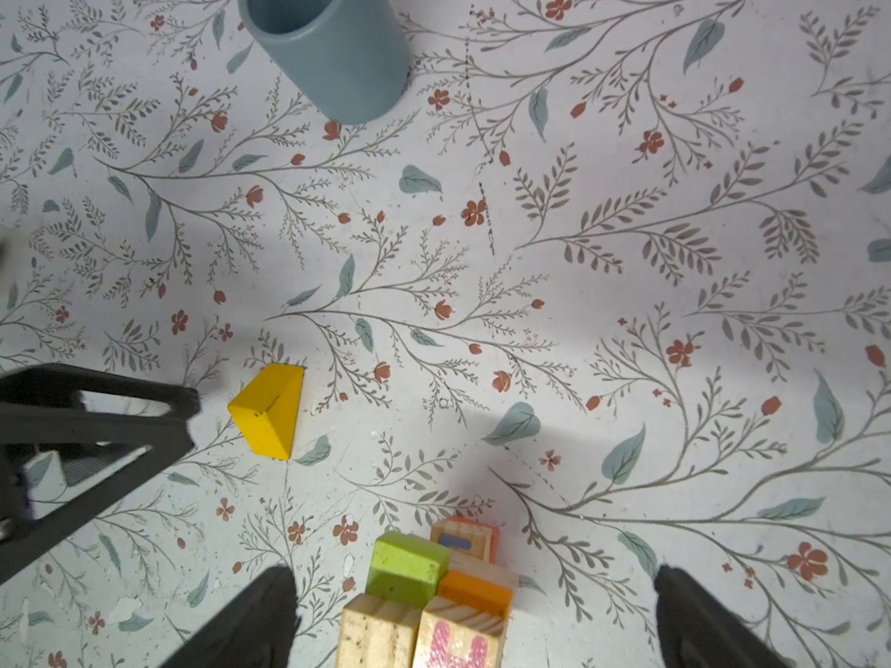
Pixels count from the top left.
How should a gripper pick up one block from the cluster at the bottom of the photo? Grip it gently and lift it straight up so the blocks touching it aren't knocked over.
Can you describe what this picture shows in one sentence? A black gripper is beside a yellow block on a surface with a leafy floral pattern, with a group of colourful blocks at the bottom and a blue-grey cup at the top.
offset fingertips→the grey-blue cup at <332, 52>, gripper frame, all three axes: left by 7.7 cm, then up by 12.7 cm, then forward by 21.3 cm
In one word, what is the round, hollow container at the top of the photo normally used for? Drinking
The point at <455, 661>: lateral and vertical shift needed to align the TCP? left by 0.6 cm, then down by 6.6 cm
